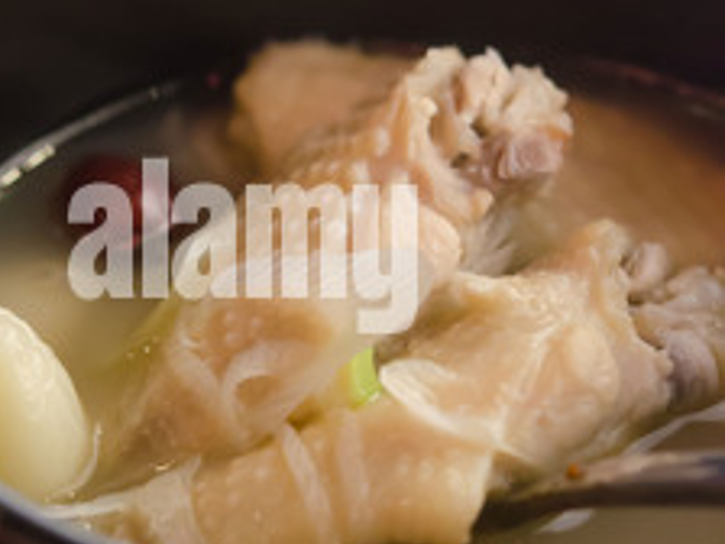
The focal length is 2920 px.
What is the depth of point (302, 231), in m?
0.394
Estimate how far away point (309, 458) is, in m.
0.364
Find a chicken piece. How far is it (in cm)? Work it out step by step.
Pixel: (318, 331)
Opposite edges: (101, 474), (538, 72)
Size in the image = √((538 − 101)² + (474 − 72)²) = 594 px
Actual size ≈ 8.0 cm
Distance = focal length × actual size ÷ size in the image = 2920 × 8.0 ÷ 594 = 39.3 cm
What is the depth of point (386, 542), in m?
0.361
